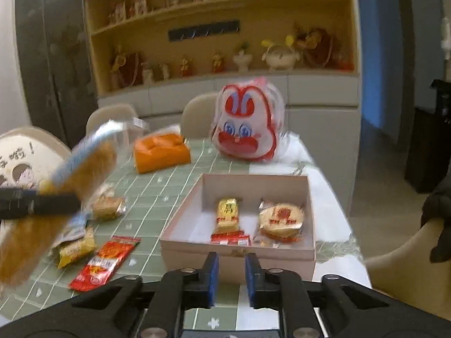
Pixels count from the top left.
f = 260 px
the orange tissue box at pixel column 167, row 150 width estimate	9.6 cm.
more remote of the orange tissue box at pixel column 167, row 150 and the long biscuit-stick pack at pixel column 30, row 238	The orange tissue box.
